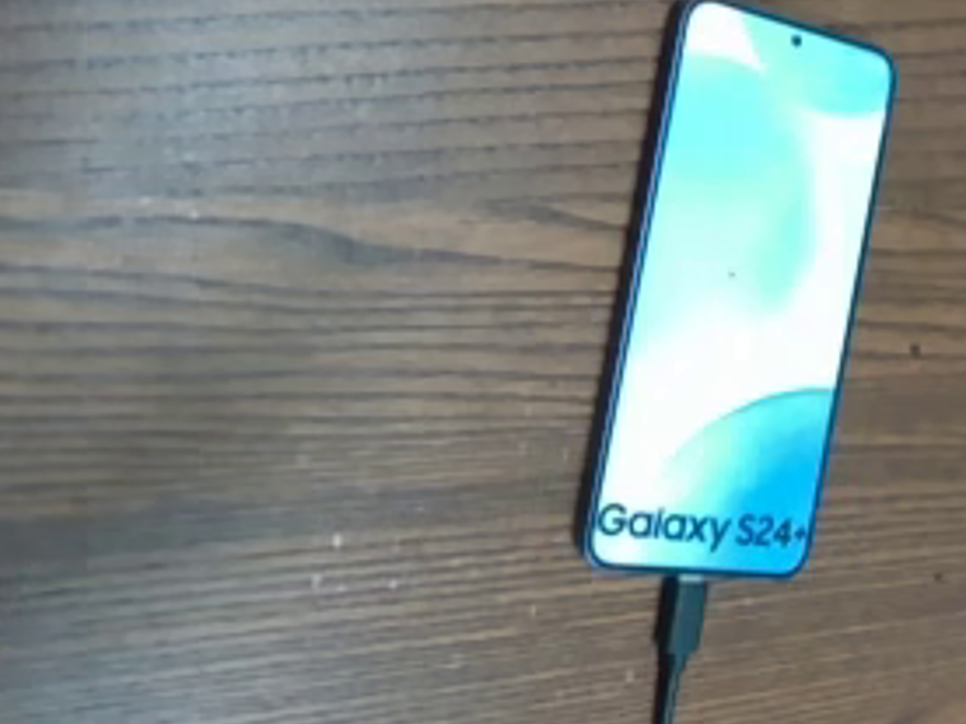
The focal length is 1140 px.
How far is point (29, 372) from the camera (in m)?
0.249
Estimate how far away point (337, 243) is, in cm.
27.6
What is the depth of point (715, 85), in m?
0.309
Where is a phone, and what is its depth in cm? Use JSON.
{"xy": [764, 169], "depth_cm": 31.7}
